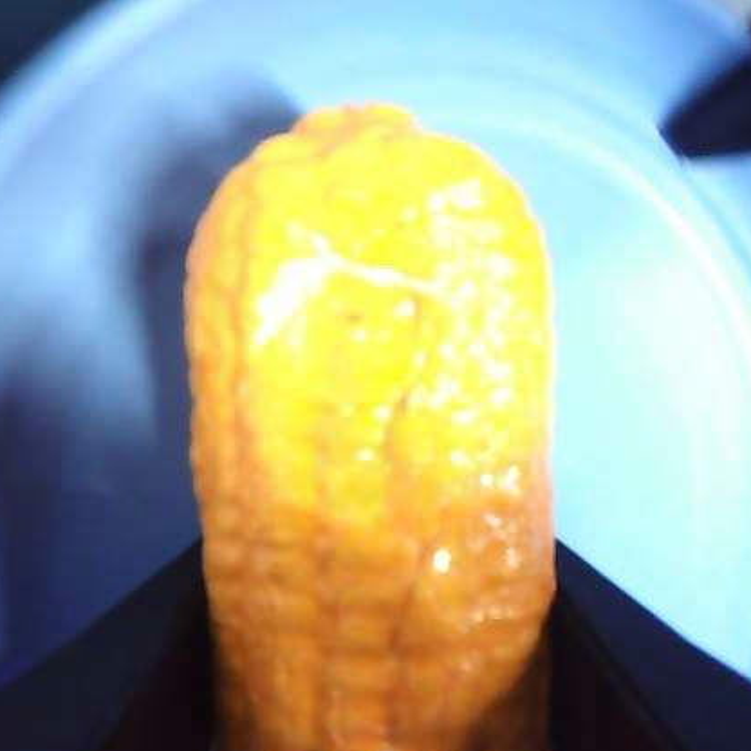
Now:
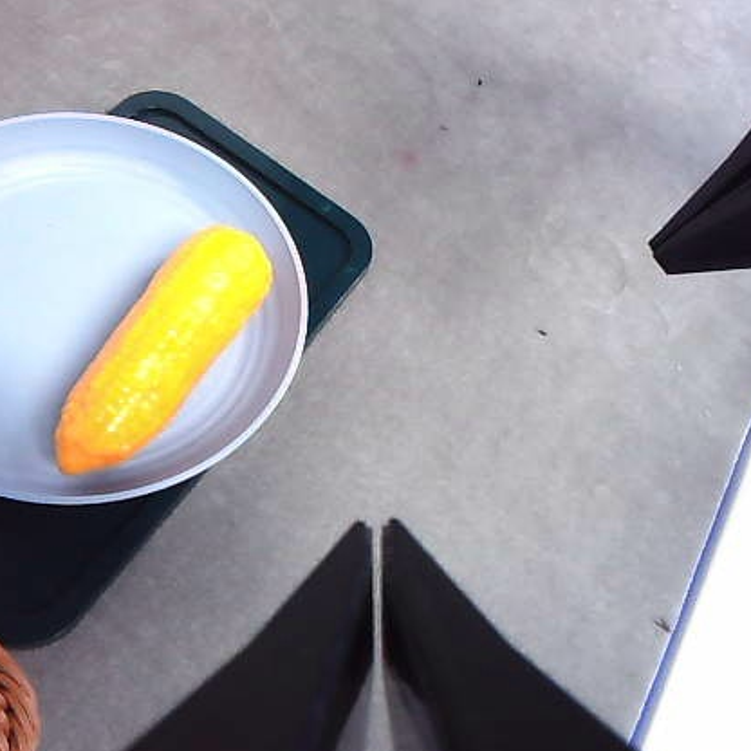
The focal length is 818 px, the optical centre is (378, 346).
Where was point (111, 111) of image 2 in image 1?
out of view
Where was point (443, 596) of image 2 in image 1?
on the gripper
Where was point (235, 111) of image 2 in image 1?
out of view
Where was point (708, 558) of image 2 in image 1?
out of view
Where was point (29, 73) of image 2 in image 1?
out of view
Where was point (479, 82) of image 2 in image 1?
out of view
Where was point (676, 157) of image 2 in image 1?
out of view
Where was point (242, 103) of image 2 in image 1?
out of view
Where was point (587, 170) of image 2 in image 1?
out of view
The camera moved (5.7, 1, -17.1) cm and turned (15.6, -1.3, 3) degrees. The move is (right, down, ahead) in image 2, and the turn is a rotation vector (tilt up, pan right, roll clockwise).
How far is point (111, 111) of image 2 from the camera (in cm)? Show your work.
Same point in image 1: out of view, so can't triangulate
Estimated depth: about 46.3 cm
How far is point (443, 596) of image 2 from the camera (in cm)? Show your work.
Same point in image 1: it moves with the camera, so can't triangulate
Estimated depth: about 9.5 cm
